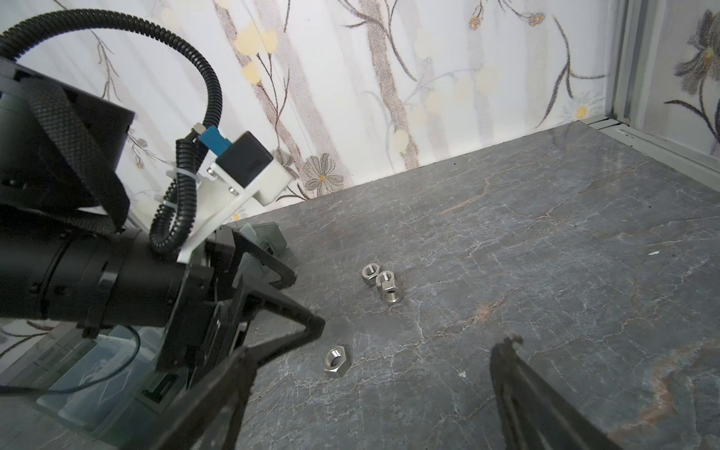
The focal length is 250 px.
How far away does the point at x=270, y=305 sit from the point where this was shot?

15.9cm

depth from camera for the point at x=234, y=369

9.1cm

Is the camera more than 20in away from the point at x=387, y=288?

no

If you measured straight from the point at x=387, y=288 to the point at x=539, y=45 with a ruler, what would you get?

45.6cm

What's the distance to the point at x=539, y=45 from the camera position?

42.4cm

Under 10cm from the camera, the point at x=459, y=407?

no

